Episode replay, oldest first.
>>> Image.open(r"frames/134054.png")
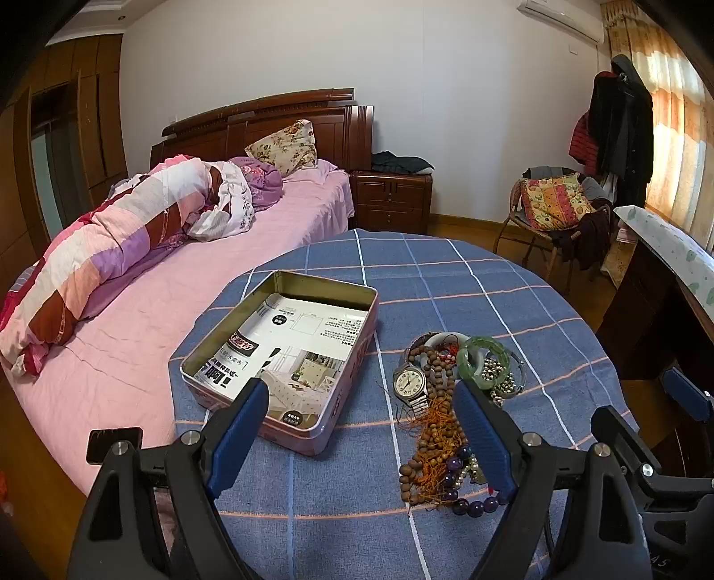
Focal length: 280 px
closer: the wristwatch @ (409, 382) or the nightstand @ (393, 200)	wristwatch
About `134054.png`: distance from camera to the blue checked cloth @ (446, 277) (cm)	42.6
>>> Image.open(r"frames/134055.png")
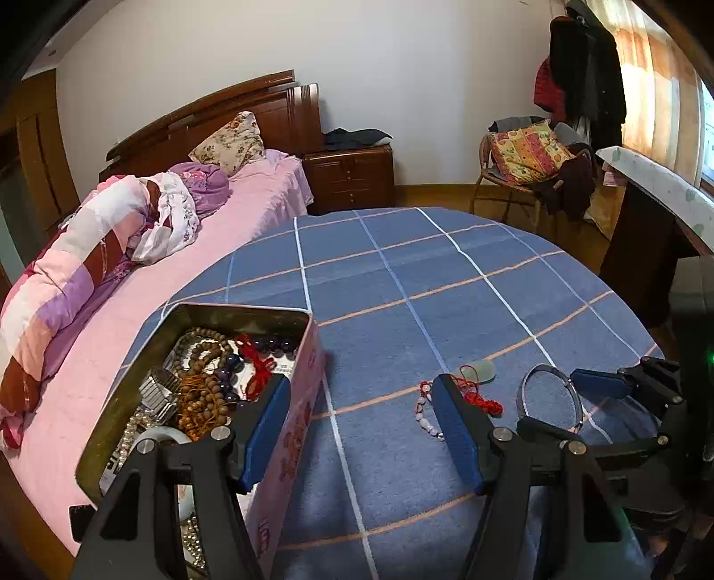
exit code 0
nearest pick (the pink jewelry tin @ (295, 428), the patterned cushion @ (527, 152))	pink jewelry tin
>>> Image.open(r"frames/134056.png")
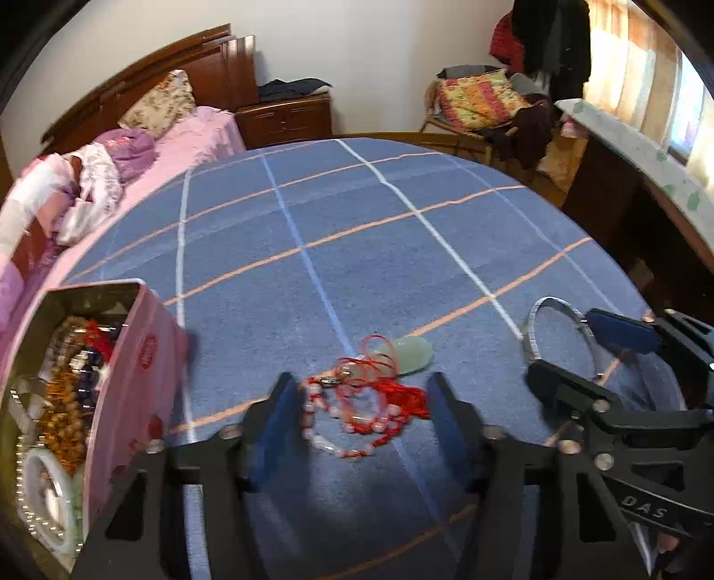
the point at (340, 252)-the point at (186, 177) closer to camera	point at (340, 252)
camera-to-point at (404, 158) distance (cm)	25.7
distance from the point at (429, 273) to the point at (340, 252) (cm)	5.9
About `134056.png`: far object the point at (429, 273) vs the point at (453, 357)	point at (429, 273)
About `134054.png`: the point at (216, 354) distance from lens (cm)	27.3
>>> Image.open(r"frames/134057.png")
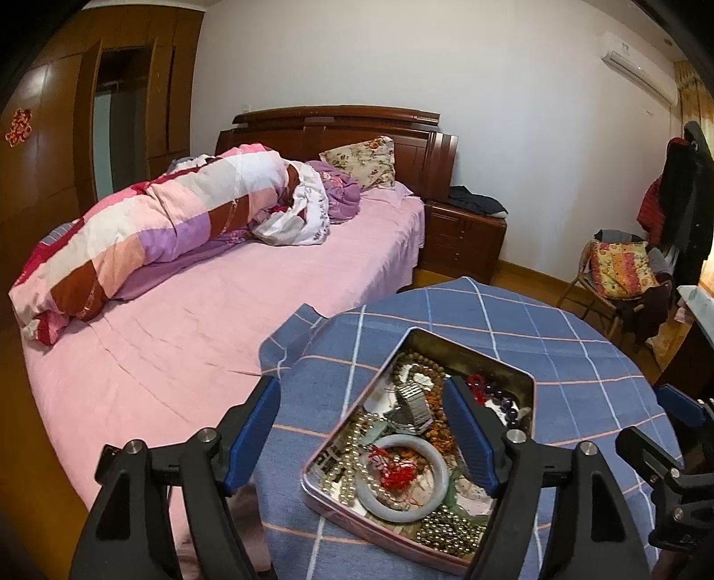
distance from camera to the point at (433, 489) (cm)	17.0
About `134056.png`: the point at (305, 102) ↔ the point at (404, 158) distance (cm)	132.9
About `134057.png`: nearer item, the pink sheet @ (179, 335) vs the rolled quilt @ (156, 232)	pink sheet
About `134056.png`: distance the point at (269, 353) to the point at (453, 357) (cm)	9.5
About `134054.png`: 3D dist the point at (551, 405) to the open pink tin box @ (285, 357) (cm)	30.5
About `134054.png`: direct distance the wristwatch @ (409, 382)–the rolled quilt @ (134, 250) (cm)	90.8
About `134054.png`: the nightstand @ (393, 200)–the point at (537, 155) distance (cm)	132.0
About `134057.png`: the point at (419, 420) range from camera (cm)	19.8
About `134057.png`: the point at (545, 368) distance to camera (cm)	30.3
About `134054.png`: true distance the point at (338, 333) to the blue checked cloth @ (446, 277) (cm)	20.8
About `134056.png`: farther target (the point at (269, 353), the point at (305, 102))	point at (305, 102)
